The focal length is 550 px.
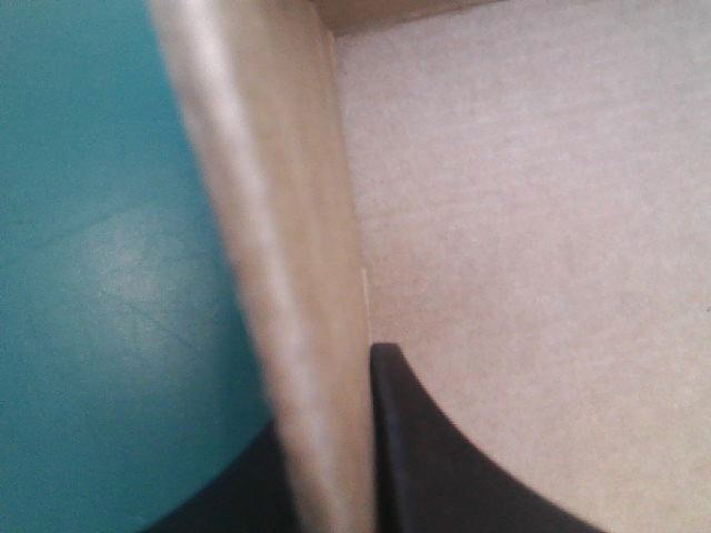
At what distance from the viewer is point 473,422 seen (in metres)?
0.160

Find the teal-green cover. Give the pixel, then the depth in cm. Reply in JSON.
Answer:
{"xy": [100, 278], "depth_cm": 15.2}

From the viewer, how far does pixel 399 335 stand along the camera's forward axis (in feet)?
0.513

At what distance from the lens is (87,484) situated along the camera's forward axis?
168 millimetres

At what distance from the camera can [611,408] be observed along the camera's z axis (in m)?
0.158

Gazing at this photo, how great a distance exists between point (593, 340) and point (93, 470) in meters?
0.151

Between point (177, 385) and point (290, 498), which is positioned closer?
point (290, 498)

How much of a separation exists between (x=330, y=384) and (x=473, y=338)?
2.76 inches

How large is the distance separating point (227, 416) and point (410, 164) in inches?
3.57

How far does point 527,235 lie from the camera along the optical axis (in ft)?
0.496

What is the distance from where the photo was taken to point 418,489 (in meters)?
0.067

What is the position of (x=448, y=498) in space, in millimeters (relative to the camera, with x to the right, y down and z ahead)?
(11, 30, 65)

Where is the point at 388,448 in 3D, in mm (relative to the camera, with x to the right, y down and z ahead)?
(5, 30, 79)

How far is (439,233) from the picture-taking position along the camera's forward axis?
0.498ft

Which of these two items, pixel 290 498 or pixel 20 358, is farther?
pixel 20 358

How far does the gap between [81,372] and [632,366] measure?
157 mm

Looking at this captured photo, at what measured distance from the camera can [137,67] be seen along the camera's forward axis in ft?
0.455

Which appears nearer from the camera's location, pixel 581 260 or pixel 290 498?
pixel 290 498
